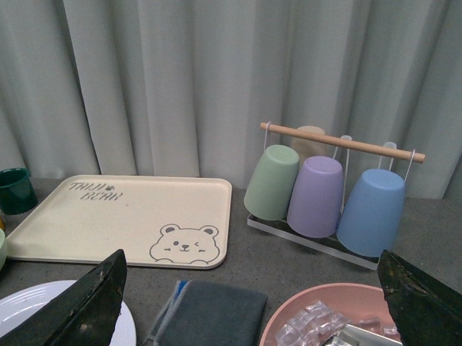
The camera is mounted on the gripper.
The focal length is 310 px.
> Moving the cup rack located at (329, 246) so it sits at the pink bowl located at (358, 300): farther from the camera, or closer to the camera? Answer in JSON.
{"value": "closer"}
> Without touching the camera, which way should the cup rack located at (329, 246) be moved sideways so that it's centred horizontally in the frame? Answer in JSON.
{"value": "left"}
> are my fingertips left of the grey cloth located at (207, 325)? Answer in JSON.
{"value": false}
